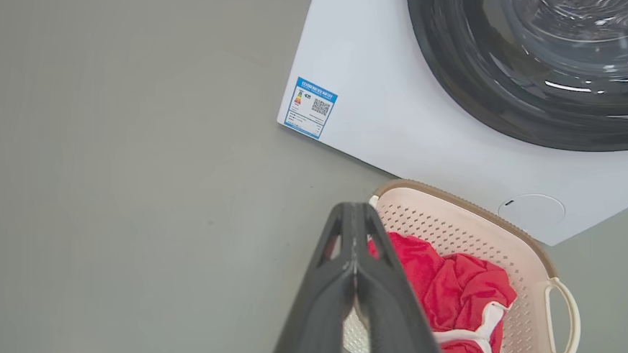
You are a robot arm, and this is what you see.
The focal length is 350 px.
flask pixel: Not found
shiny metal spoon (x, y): No shiny metal spoon in this image
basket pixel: (476, 229)
